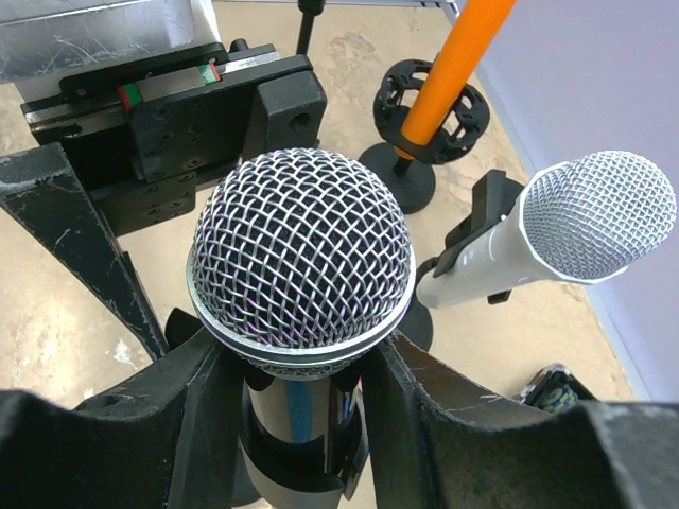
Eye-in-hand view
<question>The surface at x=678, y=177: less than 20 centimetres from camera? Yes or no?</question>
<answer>no</answer>
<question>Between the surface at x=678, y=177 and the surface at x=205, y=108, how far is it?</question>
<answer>approx 56.3 centimetres</answer>
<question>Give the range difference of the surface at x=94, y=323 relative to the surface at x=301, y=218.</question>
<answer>35.7 centimetres.</answer>
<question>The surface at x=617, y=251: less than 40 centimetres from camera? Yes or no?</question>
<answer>yes</answer>
